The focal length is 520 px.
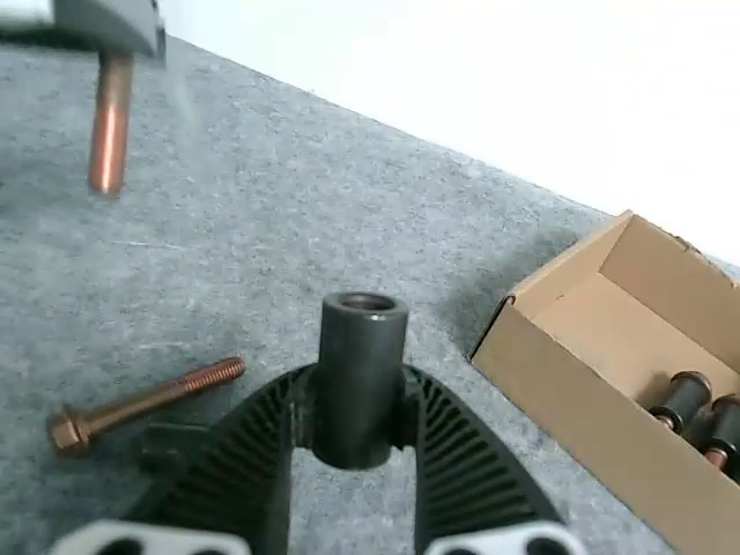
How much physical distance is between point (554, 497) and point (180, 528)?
0.196m

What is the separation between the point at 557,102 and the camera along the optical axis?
0.402 m

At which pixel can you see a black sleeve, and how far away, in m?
(362,369), 0.106 m

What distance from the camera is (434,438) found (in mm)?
99

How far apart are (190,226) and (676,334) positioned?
308mm

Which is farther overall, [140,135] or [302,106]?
[302,106]

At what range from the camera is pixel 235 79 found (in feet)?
1.438

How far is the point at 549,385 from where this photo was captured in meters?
0.240

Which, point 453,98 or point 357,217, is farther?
point 453,98

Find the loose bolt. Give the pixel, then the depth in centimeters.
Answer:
(145, 402), 20.1 centimeters

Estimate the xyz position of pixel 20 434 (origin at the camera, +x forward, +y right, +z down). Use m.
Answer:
(0.189, -0.132, 0.056)

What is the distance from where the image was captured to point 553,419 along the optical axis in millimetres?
246

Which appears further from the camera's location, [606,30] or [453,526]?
[606,30]

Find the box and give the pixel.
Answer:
(578, 382)

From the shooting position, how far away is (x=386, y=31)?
411mm

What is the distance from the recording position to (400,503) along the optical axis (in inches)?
8.19

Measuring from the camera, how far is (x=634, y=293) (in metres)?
0.353

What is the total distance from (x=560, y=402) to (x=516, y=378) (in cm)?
2.3

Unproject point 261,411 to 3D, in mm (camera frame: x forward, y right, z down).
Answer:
(102, -24, 26)

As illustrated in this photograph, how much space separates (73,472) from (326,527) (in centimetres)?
9.2
